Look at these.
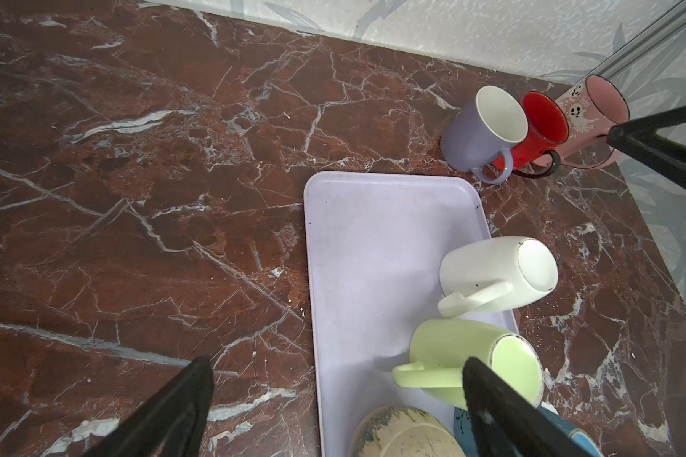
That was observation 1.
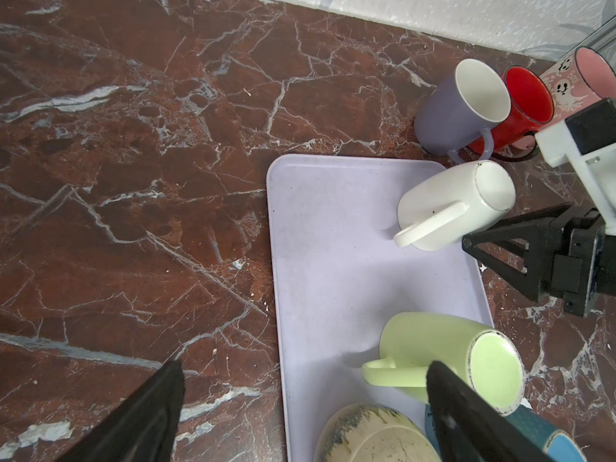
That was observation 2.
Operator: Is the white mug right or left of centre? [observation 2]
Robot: right
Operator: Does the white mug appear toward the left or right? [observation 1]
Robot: right
